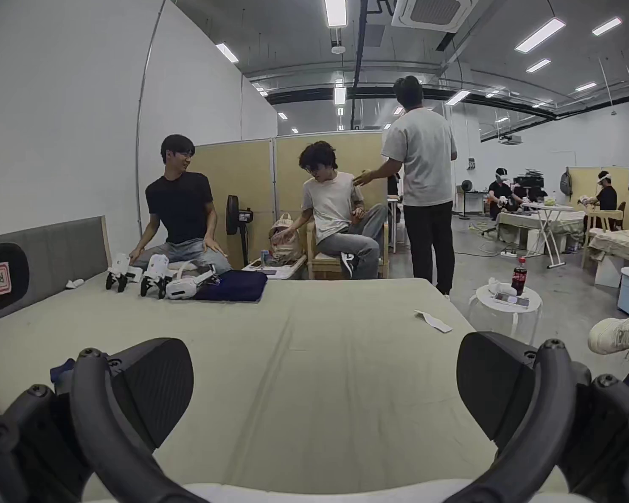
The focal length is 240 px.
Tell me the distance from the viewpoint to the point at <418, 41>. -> about 4.61m
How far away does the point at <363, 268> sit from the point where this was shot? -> about 1.45m
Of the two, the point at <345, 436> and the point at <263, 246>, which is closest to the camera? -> the point at <345, 436>
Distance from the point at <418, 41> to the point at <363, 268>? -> about 7.24m
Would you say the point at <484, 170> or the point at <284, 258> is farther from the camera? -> the point at <484, 170>
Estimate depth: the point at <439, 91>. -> about 5.20m
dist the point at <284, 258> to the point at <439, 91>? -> about 6.73m
